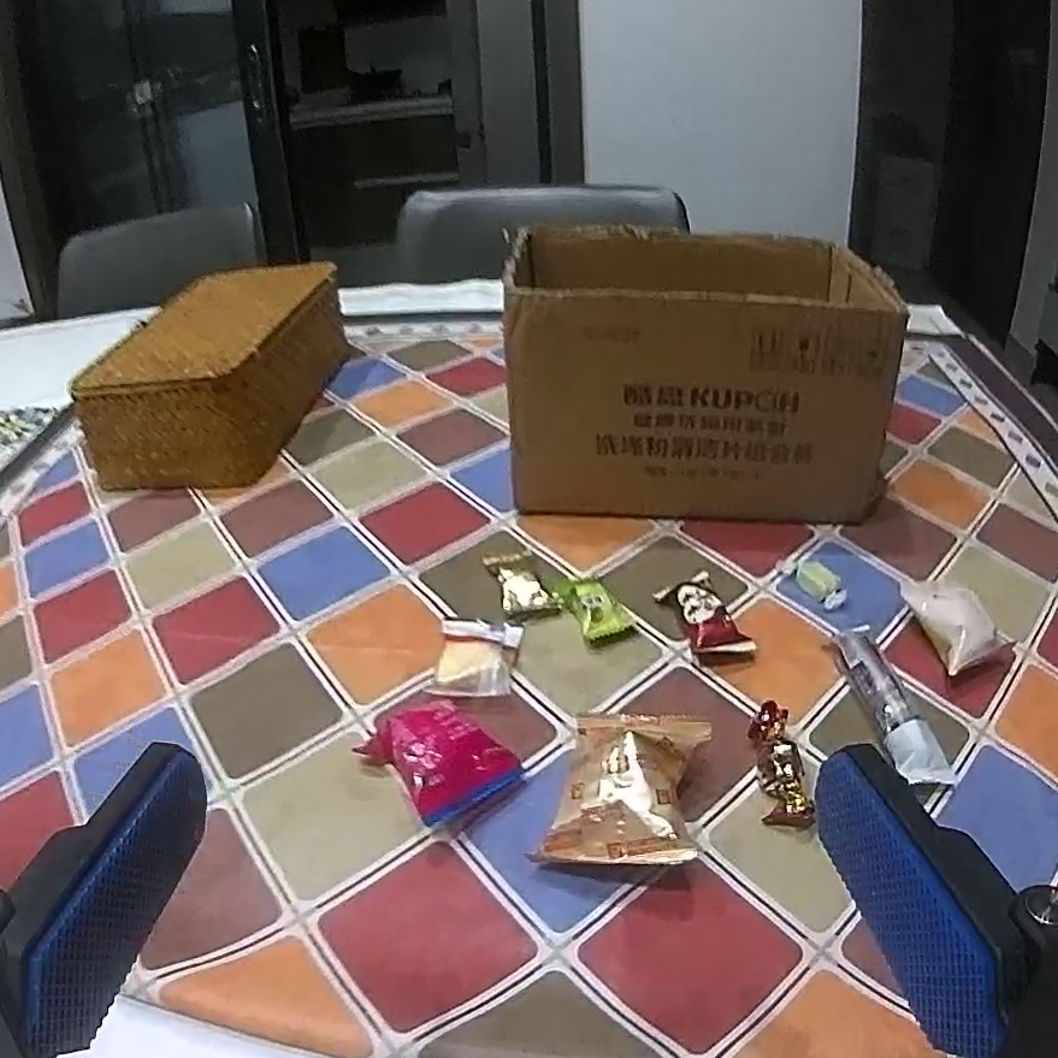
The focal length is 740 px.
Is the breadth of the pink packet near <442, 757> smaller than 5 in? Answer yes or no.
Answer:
yes
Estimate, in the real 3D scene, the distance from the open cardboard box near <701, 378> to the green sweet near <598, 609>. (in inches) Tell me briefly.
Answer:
Around 5.5 in, point to point.
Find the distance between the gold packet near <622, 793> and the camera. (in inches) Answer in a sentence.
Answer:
The camera is 10.8 in from the gold packet near <622, 793>.
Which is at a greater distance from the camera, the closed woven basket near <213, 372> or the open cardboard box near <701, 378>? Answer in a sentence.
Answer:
The more distant is the closed woven basket.
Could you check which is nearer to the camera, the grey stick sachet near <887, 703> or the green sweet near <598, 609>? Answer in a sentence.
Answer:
Pretty sure it's the grey stick sachet.
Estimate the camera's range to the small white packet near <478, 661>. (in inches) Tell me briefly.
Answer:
14.3 in from the camera.
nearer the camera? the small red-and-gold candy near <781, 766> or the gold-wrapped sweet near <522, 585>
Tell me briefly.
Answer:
the small red-and-gold candy
